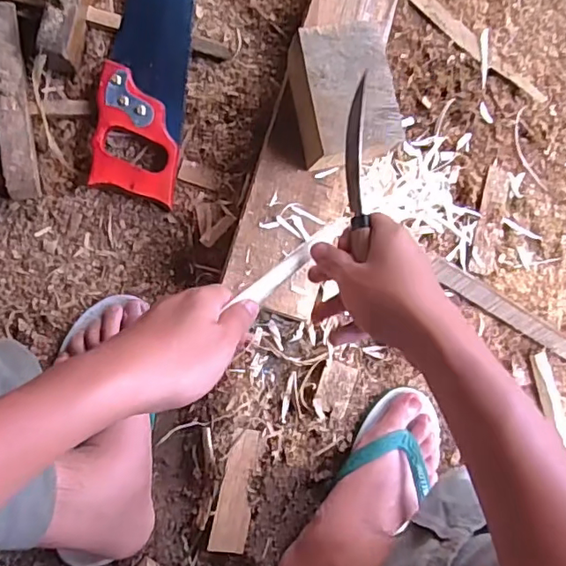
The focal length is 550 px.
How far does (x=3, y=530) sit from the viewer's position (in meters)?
0.395

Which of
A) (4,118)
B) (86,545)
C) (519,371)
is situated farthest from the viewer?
(519,371)

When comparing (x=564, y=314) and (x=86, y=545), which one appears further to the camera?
(x=564, y=314)

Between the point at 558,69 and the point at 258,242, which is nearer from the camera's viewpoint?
the point at 258,242

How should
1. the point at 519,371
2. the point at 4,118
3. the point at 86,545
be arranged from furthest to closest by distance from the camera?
the point at 519,371
the point at 4,118
the point at 86,545

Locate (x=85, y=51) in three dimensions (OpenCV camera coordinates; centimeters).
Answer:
(-21.0, -24.7, 58.3)

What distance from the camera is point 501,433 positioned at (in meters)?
0.296

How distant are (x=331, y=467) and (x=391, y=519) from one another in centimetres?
8.3

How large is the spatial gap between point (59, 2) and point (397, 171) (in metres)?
0.379

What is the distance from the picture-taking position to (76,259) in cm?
58.4

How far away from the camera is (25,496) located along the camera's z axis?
405mm

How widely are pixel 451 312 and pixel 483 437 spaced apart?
0.254ft

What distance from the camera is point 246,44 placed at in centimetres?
61.5

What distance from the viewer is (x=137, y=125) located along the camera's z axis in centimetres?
57.4

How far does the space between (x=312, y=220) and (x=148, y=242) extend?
18.3cm

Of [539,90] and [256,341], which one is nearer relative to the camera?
[256,341]

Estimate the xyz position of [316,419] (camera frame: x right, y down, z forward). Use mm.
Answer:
(36, 145, 584)

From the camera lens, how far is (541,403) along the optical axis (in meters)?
0.619

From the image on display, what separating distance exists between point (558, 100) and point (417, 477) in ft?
1.552

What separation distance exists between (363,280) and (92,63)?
0.407 meters

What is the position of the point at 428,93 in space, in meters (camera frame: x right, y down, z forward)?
(0.168, -0.219, 0.635)

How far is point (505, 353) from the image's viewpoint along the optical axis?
615 mm

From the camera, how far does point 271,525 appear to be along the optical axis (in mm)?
593
